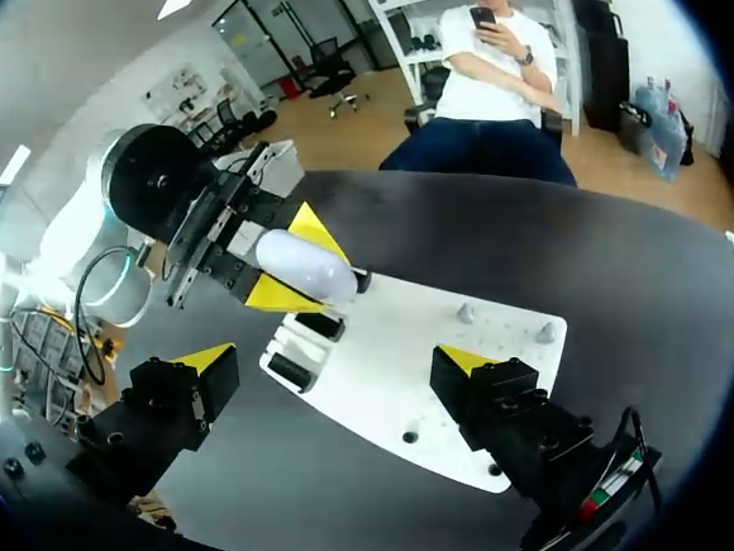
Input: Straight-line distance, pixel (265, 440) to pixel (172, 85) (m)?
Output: About 4.957 meters, straight-line.
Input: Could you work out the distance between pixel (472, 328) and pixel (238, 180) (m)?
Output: 0.229 meters or so.
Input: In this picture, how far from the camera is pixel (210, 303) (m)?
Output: I'd say 0.411 meters.
